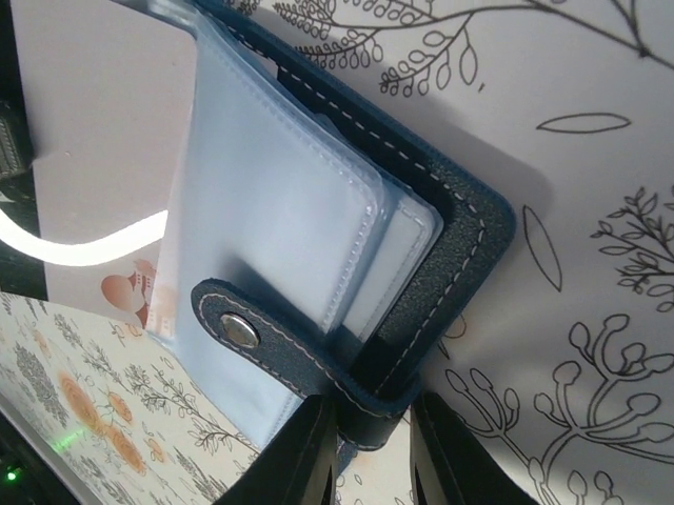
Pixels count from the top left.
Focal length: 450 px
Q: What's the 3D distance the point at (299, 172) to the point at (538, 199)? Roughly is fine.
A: 4cm.
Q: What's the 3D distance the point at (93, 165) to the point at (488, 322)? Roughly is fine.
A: 9cm.
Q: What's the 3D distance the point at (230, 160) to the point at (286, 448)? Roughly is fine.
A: 5cm.
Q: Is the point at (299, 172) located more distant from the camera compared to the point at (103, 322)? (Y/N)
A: N.
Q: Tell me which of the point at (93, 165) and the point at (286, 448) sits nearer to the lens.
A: The point at (286, 448).
